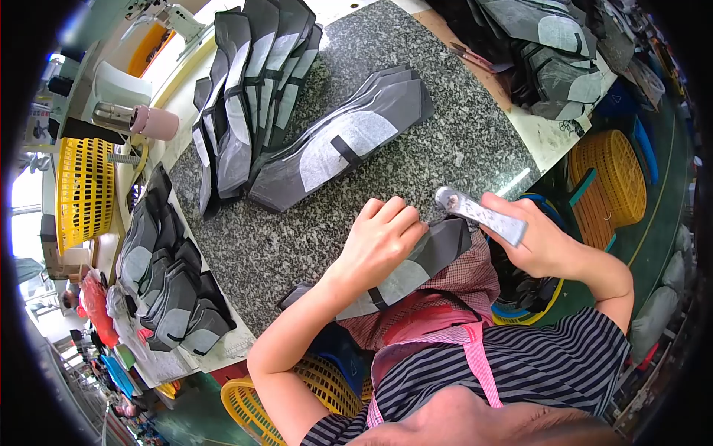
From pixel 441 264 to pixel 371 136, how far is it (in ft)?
0.668

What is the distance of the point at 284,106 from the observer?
1.051 ft

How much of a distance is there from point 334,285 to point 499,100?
394 millimetres

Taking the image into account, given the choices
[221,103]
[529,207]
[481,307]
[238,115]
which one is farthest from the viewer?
[481,307]

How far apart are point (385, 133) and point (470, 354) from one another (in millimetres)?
307

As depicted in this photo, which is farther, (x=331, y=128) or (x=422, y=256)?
(x=422, y=256)

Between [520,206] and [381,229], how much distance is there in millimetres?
158

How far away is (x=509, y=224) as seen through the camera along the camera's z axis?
157 mm

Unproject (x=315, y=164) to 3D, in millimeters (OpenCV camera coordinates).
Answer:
(-64, -71, 295)

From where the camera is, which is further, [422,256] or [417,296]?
[417,296]

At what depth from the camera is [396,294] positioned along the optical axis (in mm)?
309

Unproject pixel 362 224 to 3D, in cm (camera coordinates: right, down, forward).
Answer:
(-0.1, 0.7, 27.4)

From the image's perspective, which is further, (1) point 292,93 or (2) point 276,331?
(1) point 292,93

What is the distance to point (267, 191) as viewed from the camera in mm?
316

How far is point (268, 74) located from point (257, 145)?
0.360 feet

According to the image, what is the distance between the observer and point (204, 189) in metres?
0.337

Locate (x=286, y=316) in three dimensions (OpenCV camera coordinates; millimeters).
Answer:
(-105, 133, 278)

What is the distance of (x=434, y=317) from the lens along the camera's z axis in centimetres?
41.4

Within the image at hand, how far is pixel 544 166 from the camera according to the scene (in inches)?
12.05

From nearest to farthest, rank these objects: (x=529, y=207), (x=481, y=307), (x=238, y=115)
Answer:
1. (x=529, y=207)
2. (x=238, y=115)
3. (x=481, y=307)

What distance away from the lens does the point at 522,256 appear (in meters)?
0.187

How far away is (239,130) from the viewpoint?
0.933ft

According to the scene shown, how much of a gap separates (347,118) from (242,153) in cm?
16.5
